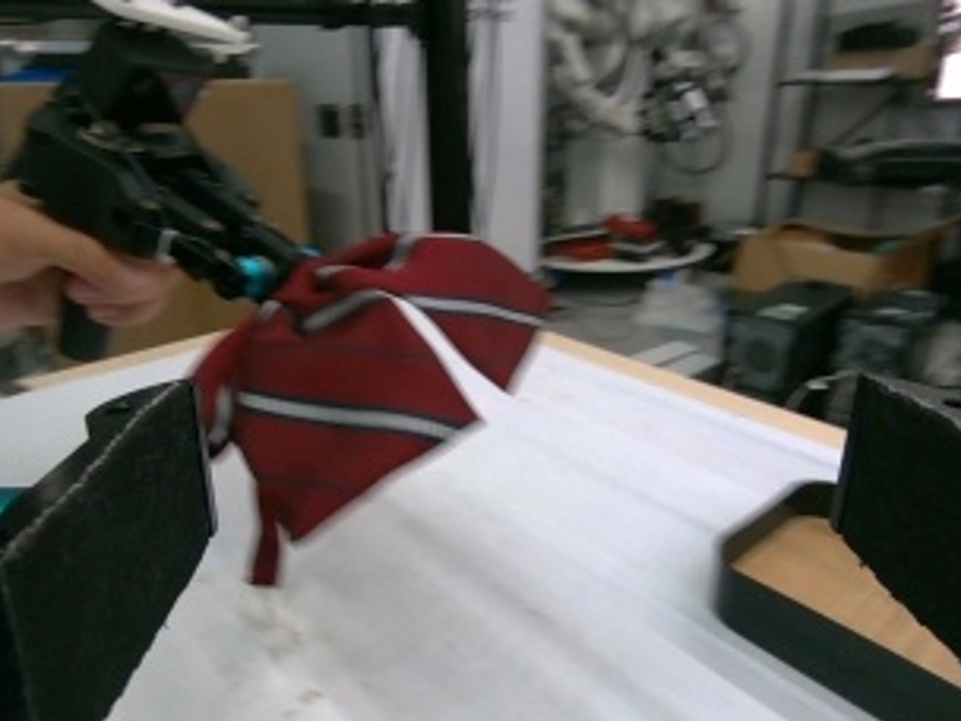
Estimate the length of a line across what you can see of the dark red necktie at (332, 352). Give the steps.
True span ≈ 7.1 cm
Endpoints: (282, 290), (415, 455)
Apparent span = sqrt((415 - 282)^2 + (455 - 290)^2) = 212 px
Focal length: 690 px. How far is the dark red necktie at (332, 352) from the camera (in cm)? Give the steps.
Depth = focal length * true span / apparent span = 690 * 7.1 / 212 = 23.1 cm
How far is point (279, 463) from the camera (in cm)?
22.4
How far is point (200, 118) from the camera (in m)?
1.818
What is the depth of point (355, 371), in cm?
21.4
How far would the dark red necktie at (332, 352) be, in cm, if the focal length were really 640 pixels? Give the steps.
Depth = focal length * true span / apparent span = 640 * 7.1 / 212 = 21.4 cm
